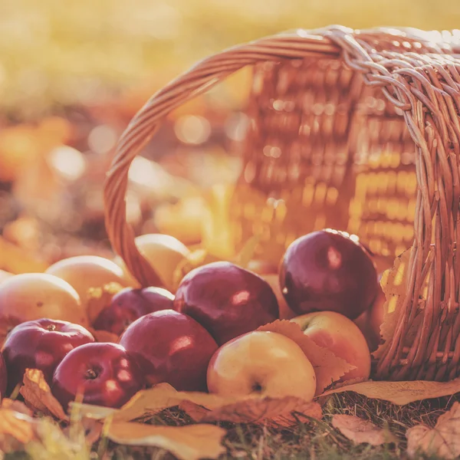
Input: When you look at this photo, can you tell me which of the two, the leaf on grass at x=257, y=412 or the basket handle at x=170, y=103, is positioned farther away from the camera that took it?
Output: The basket handle is the more distant one.
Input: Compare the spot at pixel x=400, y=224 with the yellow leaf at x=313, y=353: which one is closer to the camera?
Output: That would be the yellow leaf at x=313, y=353.
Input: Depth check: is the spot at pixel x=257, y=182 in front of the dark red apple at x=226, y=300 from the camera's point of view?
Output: no
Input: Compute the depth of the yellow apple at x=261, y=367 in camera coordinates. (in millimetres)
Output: It's about 680 millimetres away.
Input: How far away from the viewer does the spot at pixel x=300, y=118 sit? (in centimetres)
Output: About 103.6 centimetres.
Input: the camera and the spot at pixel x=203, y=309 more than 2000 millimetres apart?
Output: no
